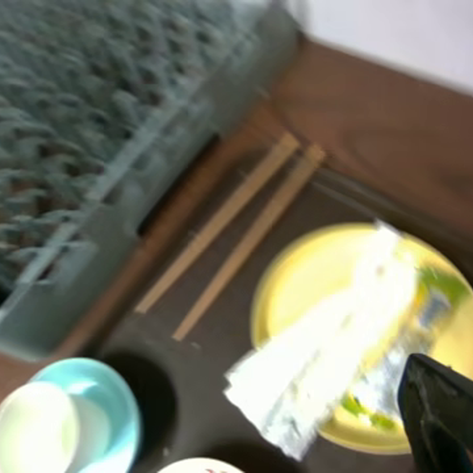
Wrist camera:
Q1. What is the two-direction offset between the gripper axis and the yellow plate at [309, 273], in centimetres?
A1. 11.5 cm right; 12.8 cm down.

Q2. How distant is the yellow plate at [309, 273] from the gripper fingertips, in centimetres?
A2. 32.5 cm.

